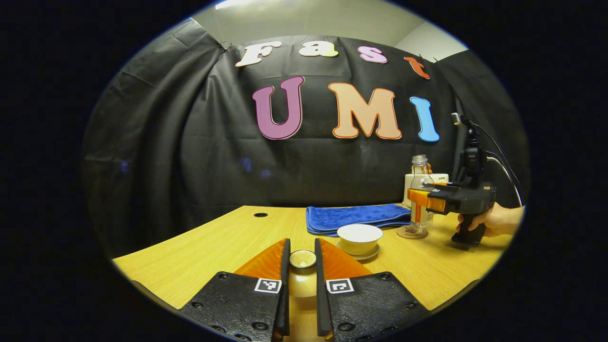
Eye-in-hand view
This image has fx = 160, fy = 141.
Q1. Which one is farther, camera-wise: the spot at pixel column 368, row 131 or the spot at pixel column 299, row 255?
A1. The spot at pixel column 368, row 131.

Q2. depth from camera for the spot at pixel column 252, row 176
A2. About 653mm.

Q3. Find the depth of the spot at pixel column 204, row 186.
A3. About 573mm.

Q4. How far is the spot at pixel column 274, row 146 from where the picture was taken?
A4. About 639mm.

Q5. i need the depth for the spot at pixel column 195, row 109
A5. About 523mm.

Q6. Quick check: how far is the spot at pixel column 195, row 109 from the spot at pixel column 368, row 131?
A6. About 806mm.

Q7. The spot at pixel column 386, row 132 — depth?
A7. About 589mm.

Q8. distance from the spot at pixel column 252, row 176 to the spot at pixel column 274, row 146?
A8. About 182mm.

